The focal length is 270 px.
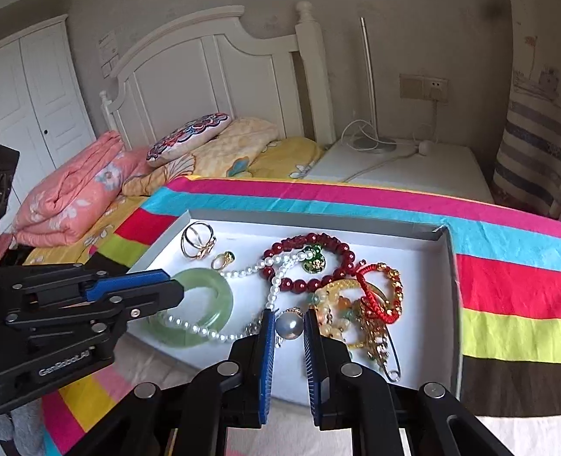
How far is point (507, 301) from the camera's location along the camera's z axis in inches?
6.25

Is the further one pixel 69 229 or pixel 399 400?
pixel 69 229

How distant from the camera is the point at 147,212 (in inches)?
16.33

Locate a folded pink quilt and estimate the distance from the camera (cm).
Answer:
(69, 188), 79.4 cm

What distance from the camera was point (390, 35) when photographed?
2.239 ft

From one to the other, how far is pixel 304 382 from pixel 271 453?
5.4cm

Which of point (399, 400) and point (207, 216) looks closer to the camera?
point (399, 400)

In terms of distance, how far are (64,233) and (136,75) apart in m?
0.969

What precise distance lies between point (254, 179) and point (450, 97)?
2.585ft

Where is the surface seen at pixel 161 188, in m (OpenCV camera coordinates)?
(-0.221, -0.078, 0.462)

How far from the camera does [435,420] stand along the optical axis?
0.046 meters

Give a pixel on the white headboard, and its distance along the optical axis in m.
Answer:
[208, 83], 1.062 m

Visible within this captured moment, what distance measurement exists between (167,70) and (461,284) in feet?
4.719

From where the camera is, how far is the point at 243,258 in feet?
0.877

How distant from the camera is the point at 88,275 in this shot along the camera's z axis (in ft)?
0.482

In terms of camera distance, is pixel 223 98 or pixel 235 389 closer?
pixel 235 389

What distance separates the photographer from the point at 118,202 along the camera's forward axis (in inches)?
39.33

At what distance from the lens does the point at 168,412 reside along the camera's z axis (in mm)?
58

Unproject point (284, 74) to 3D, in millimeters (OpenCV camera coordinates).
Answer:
(13, -590, 908)
